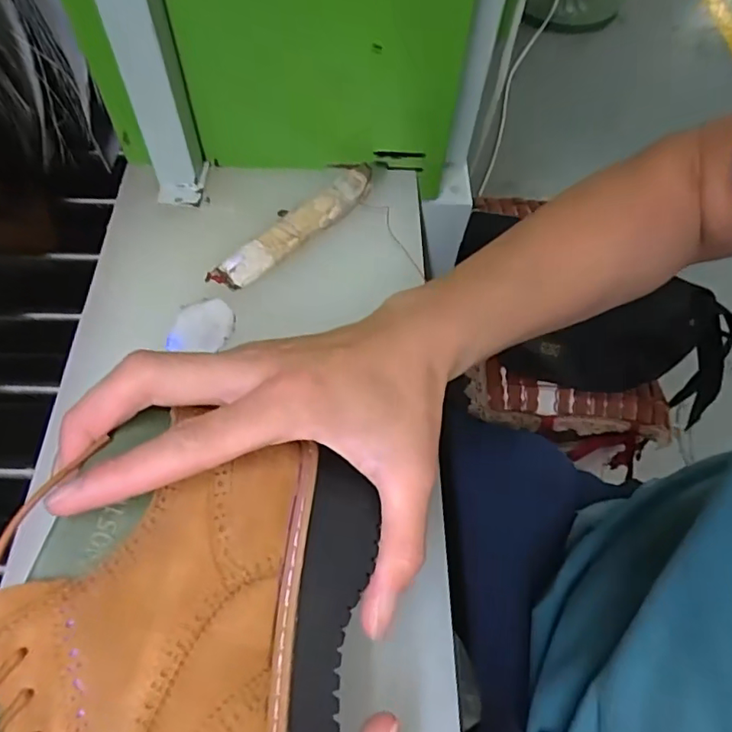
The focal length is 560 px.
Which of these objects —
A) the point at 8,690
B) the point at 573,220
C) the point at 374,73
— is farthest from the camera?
the point at 374,73

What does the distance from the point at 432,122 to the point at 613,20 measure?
188.2cm

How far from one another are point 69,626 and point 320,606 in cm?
9.0

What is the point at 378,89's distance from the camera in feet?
1.664

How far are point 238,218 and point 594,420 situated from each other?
0.438 metres

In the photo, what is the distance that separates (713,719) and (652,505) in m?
0.189

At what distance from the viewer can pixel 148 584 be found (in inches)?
8.31

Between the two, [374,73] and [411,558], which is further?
[374,73]

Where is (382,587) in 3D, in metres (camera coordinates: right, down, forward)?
(0.007, 0.091, 0.231)

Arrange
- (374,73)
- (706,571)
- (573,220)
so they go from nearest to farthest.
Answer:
(706,571)
(573,220)
(374,73)

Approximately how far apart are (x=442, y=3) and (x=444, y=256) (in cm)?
20.7

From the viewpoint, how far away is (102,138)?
44.8 cm

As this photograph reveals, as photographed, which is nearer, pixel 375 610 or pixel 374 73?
pixel 375 610

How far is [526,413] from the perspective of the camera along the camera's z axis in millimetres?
630

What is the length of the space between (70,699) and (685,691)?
0.239 meters

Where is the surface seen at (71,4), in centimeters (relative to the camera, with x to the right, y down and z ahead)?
(-18.6, -22.8, 35.3)

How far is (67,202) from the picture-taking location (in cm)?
51.2

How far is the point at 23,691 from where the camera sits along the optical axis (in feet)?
0.627

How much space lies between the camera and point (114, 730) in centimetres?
18.9

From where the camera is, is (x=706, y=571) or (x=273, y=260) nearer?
(x=706, y=571)

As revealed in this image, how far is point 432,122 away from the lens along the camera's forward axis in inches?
22.00

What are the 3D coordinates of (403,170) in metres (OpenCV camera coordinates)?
(0.031, -0.160, 0.459)

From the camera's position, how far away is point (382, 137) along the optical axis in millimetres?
573
